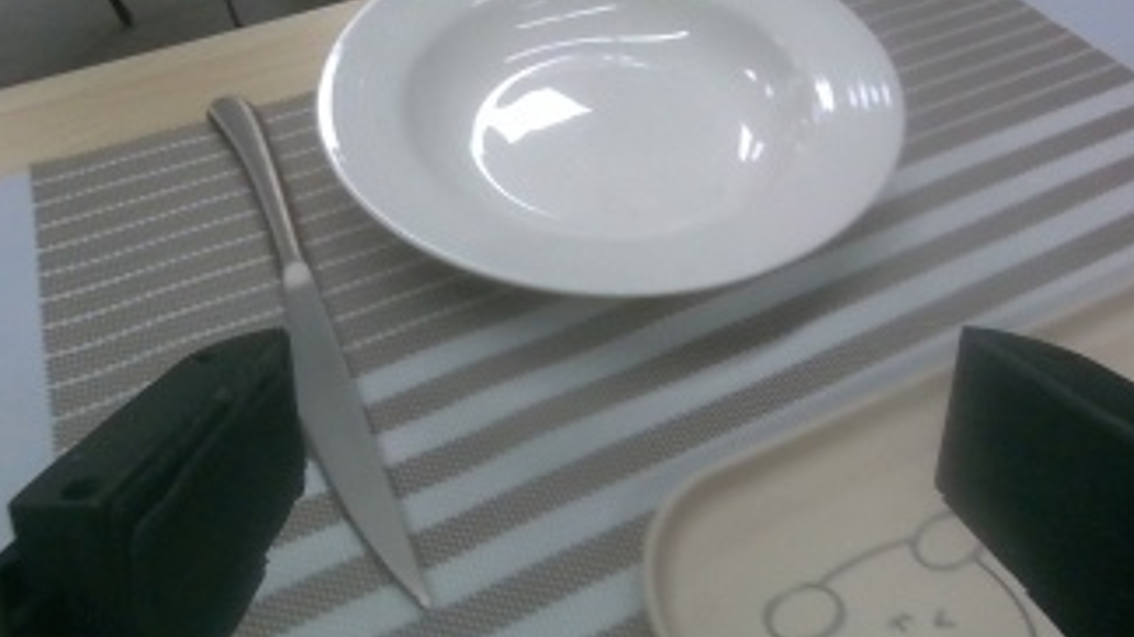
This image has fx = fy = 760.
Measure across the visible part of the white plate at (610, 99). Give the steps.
Real span: about 20.2 cm
Edges: (320, 113), (901, 113)
Span in the image = 901 - 320 = 581 px
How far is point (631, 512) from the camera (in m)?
0.211
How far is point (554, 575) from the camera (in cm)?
20.1
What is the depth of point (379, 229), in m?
0.277
